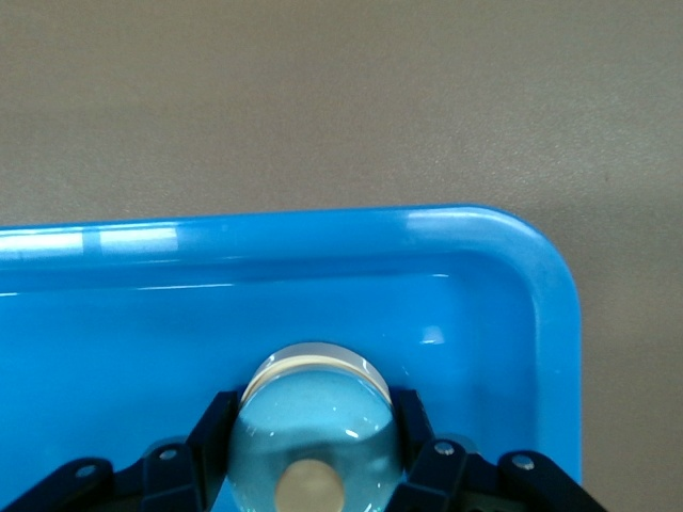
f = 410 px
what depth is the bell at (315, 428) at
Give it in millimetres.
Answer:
125 mm
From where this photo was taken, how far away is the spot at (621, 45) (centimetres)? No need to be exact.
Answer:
15 cm
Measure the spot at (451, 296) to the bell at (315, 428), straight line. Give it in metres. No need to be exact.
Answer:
0.07 m
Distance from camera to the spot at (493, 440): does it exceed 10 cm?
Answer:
yes
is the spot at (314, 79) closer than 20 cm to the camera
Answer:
yes
